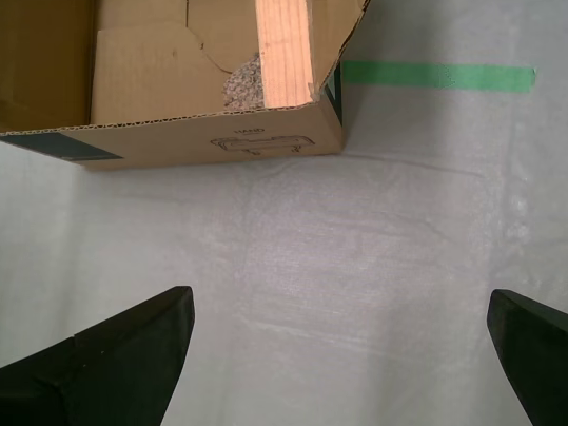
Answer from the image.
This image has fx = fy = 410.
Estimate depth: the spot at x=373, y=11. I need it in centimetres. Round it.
33
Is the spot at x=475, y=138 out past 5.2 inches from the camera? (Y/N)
Y
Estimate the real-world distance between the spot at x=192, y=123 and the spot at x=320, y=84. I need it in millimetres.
85
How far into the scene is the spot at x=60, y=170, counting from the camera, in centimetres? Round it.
39
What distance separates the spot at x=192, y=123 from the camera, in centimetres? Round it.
25
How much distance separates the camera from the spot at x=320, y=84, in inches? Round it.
8
